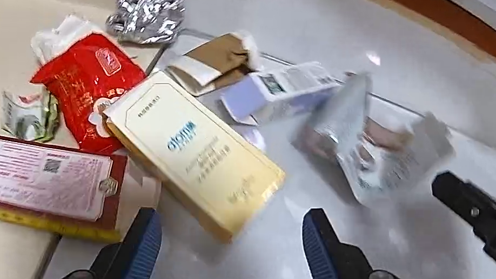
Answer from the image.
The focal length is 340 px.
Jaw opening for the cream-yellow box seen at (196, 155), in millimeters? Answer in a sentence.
To fit around the cream-yellow box seen at (196, 155), the fingers should spread 59 mm.
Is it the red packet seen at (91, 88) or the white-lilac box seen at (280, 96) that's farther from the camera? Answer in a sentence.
Measured from the camera, the farther of the red packet seen at (91, 88) and the white-lilac box seen at (280, 96) is the white-lilac box.
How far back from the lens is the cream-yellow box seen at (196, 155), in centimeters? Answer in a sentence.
In camera coordinates, the cream-yellow box seen at (196, 155) has a depth of 21.8 cm.
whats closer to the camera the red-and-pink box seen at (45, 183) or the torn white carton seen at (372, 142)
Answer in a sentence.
Of the red-and-pink box seen at (45, 183) and the torn white carton seen at (372, 142), the camera is closer to the red-and-pink box.
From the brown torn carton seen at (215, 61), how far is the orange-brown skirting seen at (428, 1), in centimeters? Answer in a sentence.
As the crow flies, the brown torn carton seen at (215, 61) to the orange-brown skirting seen at (428, 1) is 24.1 cm.
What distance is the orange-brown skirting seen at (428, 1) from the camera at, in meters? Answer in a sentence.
The orange-brown skirting seen at (428, 1) appears at a camera distance of 0.301 m.
